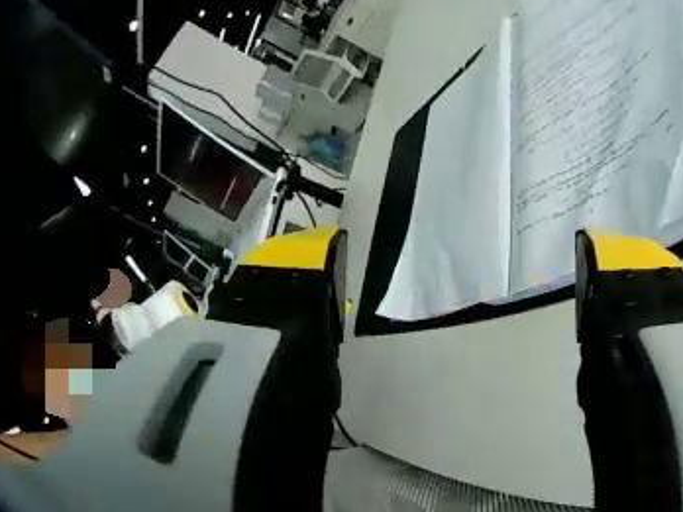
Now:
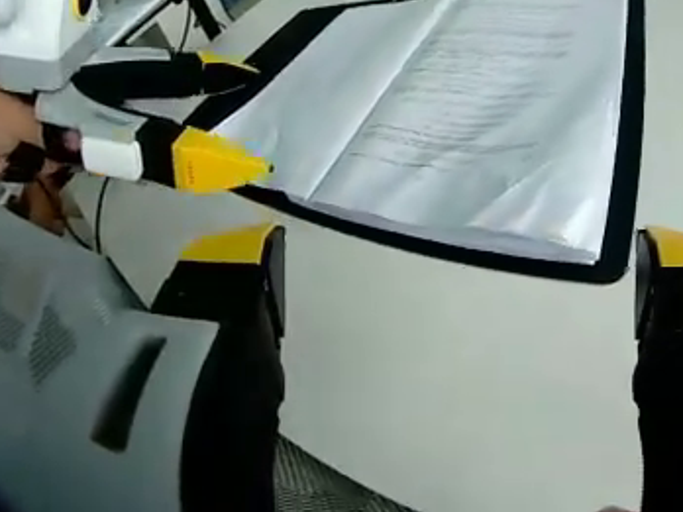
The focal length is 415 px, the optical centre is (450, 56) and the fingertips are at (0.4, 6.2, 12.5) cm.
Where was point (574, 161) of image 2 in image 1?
out of view
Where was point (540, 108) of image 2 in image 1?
[650, 71]
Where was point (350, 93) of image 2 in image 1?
[482, 177]
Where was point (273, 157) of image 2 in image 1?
[455, 277]
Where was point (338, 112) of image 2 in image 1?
[484, 201]
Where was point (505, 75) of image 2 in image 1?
[599, 65]
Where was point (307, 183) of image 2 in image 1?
[497, 281]
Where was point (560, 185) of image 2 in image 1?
out of view
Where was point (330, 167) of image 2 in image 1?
[509, 254]
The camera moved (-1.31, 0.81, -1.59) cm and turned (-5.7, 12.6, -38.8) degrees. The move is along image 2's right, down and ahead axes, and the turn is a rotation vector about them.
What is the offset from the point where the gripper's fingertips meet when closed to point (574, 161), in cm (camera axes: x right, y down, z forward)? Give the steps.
In image 1: out of view, so can't triangulate
Depth ≈ 21.2 cm
Right of the camera ≈ 6.6 cm
Down from the camera ≈ 5.7 cm
From the fingertips = (right, down, depth) − fingertips = (6.6, 5.7, 21.2) − (0.4, 6.2, 12.5) = (6.2, -0.5, 8.7) cm
Would the fingertips close on that exact spot? no
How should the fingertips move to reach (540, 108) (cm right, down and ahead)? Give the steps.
In image 1: (650, 71)
Lens distortion: too large to triangulate
Depth ≈ 26.7 cm
Right of the camera ≈ 5.9 cm
Down from the camera ≈ 3.5 cm
From the fingertips = (right, down, depth) − fingertips = (5.9, 3.5, 26.7) − (0.4, 6.2, 12.5) = (5.5, -2.7, 14.2) cm
Would the fingertips close on that exact spot? no
